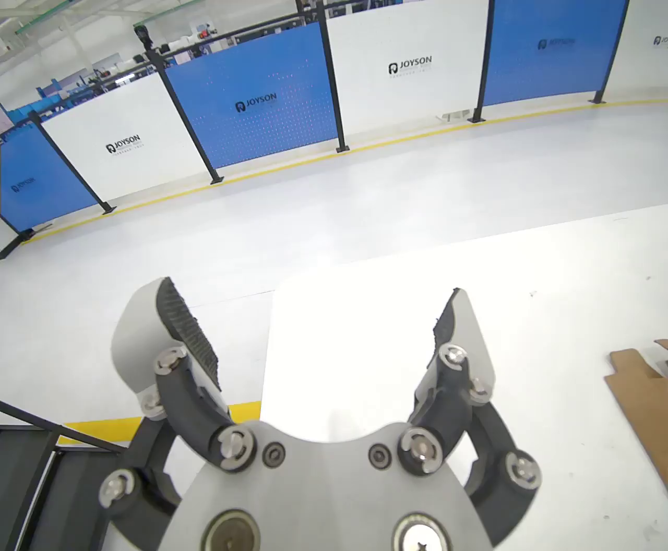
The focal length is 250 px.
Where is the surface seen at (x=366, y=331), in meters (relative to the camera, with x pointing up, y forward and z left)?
(-0.071, 0.354, -0.061)

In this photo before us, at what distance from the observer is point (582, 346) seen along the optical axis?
11.00 inches

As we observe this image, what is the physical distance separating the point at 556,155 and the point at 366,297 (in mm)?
2349

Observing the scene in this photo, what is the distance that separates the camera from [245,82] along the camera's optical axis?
206.5cm

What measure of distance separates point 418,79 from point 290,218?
1.750 m

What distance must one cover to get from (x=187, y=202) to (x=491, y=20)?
3124mm

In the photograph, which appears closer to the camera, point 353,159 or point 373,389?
point 373,389

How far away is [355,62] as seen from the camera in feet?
6.659

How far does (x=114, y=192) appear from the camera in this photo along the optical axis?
8.491 ft

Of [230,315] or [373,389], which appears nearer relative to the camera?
[373,389]

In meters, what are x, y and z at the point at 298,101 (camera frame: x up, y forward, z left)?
(1.604, 2.189, 0.229)

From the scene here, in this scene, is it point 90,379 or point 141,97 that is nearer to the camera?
point 90,379

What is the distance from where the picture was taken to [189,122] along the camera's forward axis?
2230 mm

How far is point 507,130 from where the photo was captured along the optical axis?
2.166 m

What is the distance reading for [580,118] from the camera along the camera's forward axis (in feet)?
6.779

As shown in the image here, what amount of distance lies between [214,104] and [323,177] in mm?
1178

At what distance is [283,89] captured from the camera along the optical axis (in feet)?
6.959

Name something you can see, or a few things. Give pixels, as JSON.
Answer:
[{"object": "carton", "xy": [639, 385]}]
